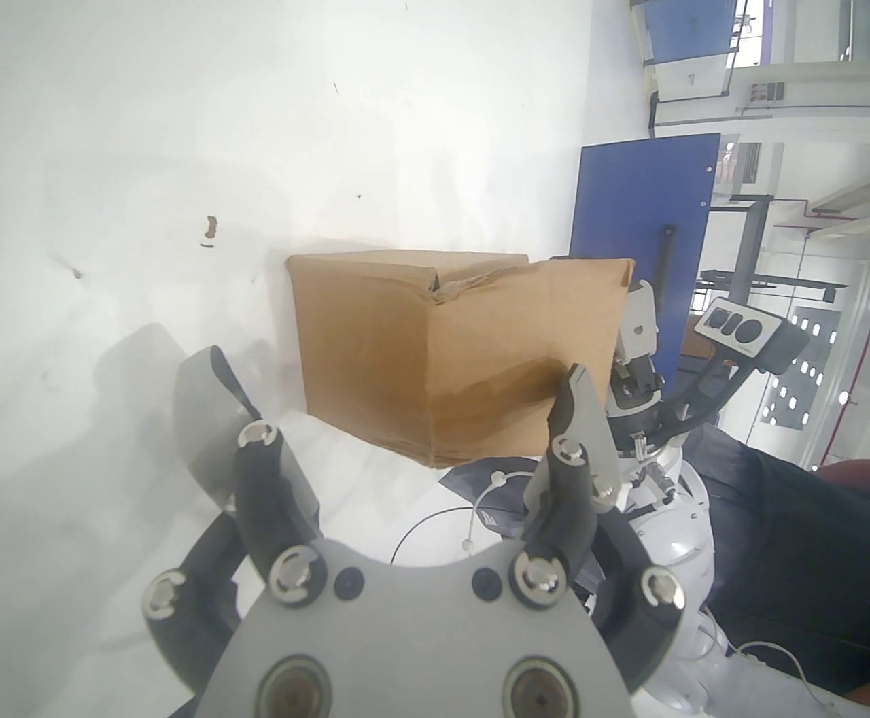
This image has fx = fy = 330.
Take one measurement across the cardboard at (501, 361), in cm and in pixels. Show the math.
Real span ≈ 14.7 cm
Opposite edges: (301, 354), (610, 365)
Apparent span = √((610 - 301)² + (365 - 354)²) = 309 px
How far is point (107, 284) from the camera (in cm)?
9.8
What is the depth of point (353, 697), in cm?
4.5
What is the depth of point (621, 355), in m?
0.20
